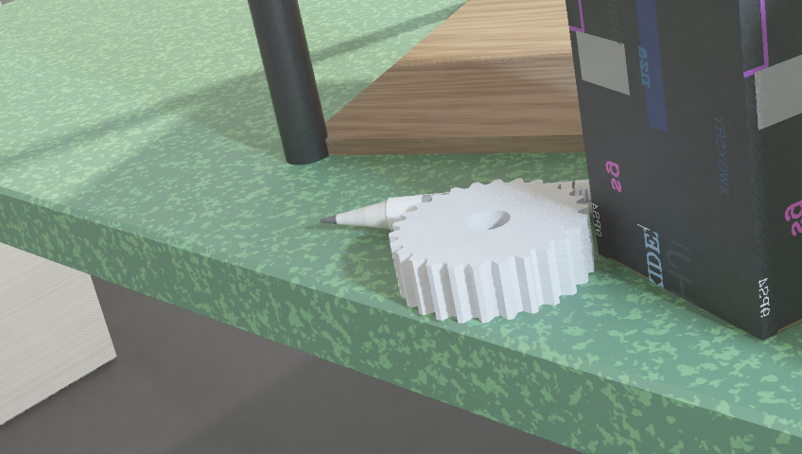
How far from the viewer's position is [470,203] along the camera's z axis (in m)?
0.356

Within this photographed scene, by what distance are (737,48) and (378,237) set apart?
154 millimetres

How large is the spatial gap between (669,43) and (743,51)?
25 mm

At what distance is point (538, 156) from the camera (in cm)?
42.5

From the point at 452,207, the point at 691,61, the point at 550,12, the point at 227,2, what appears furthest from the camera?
the point at 227,2

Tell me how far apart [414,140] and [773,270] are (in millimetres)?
185

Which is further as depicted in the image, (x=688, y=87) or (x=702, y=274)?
(x=702, y=274)

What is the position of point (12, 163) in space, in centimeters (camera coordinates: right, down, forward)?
(-16.9, -2.8, 52.8)

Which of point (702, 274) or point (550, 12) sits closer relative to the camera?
point (702, 274)

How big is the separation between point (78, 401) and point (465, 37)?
1.145m

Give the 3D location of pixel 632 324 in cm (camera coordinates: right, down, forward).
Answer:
(5.9, 2.5, 31.1)

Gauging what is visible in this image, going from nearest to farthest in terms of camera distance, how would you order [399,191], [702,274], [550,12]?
[702,274], [399,191], [550,12]

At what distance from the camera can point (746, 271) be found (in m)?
0.288

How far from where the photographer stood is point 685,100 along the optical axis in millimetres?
286

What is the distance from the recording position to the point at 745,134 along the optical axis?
0.887 feet

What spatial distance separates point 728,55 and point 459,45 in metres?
0.282

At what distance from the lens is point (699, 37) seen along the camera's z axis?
27.3cm

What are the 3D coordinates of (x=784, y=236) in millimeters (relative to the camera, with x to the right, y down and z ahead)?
(90, 2, 285)

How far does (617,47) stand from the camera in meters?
0.304

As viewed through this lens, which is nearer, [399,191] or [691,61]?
[691,61]

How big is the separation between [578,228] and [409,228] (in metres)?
0.050

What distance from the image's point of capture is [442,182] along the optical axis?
420 mm

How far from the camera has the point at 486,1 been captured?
0.602m
